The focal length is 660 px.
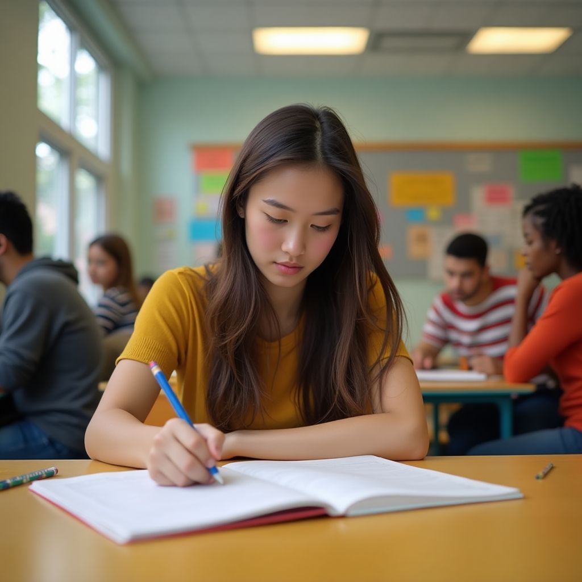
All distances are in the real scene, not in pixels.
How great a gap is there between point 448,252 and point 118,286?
1.83 metres

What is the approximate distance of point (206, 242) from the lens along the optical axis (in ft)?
18.4

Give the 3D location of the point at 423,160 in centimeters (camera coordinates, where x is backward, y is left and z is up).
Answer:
(-561, -112, 110)

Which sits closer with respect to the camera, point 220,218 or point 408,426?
point 408,426

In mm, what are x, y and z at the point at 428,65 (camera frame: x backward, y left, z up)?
(-5344, -1109, 1813)

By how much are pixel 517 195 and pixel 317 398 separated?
4.72 m

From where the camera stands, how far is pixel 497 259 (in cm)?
552

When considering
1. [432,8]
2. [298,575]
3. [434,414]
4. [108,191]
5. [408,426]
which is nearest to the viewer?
[298,575]

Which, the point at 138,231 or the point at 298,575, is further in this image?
the point at 138,231

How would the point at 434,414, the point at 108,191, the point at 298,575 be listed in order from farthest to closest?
the point at 108,191
the point at 434,414
the point at 298,575

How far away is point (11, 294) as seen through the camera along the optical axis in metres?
2.04

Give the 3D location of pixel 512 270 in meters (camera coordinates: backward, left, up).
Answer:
(-5.52, -1.85, 0.17)

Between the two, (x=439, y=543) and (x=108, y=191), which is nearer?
(x=439, y=543)

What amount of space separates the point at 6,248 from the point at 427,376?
1627mm

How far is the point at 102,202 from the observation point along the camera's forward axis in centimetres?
525

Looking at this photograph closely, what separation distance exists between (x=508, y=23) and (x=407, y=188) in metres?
1.50

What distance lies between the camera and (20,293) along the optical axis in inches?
79.4

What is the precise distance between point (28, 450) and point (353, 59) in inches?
164

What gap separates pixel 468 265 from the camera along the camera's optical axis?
9.89 feet

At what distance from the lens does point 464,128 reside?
5.64 metres

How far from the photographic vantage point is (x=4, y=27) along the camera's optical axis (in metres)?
3.24

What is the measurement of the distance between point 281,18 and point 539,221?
9.06 ft

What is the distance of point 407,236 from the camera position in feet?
18.3
